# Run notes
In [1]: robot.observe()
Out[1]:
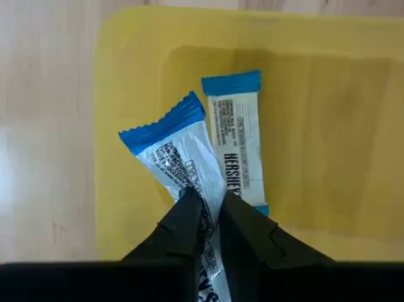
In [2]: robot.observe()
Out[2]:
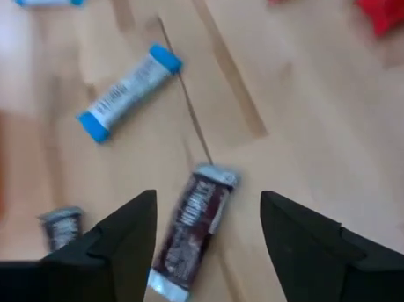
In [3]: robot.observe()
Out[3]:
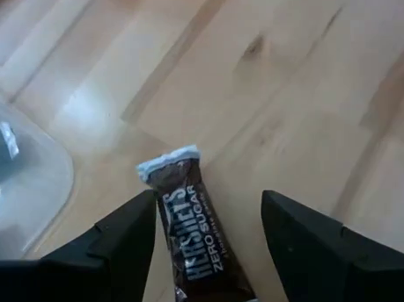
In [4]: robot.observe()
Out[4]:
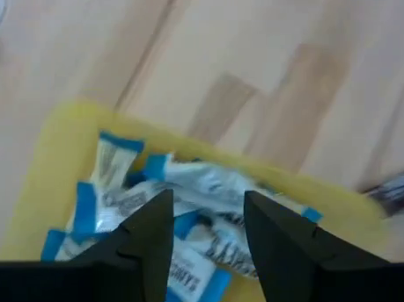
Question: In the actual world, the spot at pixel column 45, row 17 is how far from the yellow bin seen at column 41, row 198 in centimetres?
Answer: 14.1 centimetres

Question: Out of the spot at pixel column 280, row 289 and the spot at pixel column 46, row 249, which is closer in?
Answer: The spot at pixel column 280, row 289

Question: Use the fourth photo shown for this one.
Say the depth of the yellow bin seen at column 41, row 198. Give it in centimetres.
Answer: 20.6 centimetres

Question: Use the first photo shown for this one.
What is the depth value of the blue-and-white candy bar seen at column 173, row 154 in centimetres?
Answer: 10.6 centimetres

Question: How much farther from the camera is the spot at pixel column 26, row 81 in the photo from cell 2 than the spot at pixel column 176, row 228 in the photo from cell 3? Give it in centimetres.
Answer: 17.4 centimetres

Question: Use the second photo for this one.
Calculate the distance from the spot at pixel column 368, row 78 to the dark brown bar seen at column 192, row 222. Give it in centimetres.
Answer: 15.5 centimetres

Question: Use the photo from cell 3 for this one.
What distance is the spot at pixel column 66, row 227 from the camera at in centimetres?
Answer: 14.1 centimetres

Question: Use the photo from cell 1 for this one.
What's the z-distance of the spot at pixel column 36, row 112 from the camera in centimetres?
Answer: 20.3 centimetres

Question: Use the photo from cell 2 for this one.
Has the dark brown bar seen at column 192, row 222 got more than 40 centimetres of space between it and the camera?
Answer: No

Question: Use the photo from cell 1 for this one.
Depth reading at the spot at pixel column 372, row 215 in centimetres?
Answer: 18.7 centimetres

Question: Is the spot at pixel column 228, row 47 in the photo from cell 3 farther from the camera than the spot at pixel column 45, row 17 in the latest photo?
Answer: No

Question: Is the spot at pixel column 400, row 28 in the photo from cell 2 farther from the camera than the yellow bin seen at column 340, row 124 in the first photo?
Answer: Yes

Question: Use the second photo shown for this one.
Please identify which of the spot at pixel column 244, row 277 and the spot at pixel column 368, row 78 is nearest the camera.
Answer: The spot at pixel column 244, row 277

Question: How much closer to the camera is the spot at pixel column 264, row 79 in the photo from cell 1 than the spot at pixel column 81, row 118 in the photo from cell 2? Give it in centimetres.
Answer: 5.9 centimetres

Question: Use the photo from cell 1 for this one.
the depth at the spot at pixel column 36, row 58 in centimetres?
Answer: 19.3 centimetres

